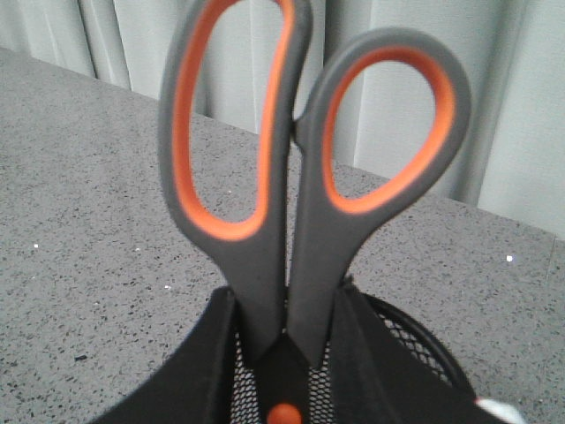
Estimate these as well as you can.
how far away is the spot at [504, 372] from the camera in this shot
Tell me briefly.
Depth: 241 mm.

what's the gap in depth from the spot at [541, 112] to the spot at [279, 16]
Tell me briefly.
Around 65 mm deeper.

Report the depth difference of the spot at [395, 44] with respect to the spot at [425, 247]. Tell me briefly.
Looks like -239 mm.

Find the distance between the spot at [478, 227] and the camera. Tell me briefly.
349 mm.

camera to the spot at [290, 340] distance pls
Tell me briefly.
109 mm or so.

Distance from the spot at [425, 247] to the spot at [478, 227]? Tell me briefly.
~57 mm

